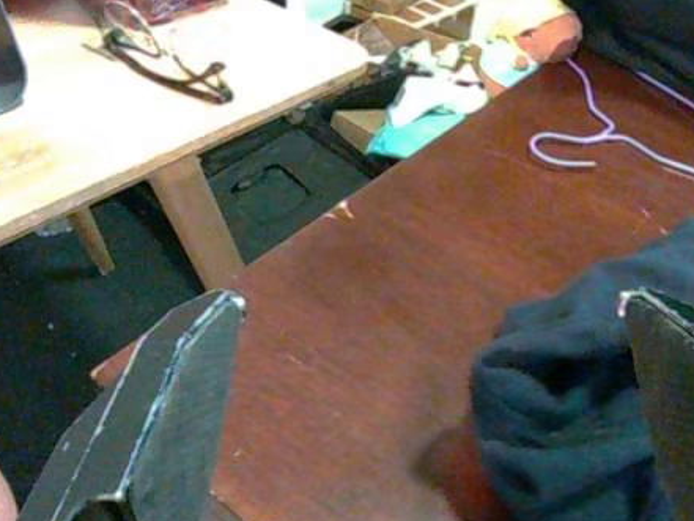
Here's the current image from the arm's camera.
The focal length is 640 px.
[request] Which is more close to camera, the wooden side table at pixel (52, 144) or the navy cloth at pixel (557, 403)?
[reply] navy cloth
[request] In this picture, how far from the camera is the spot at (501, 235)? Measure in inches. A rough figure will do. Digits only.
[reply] 16
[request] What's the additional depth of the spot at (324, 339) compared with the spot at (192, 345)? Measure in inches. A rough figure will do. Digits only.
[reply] 10
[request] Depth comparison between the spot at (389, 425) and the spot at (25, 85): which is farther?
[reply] spot at (25, 85)
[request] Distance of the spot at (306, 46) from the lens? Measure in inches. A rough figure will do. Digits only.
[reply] 21
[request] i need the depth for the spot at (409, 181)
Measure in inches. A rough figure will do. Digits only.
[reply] 17
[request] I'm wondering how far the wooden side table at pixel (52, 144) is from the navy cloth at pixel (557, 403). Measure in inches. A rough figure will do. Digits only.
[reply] 14
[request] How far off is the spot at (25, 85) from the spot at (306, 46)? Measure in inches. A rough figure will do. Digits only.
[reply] 9
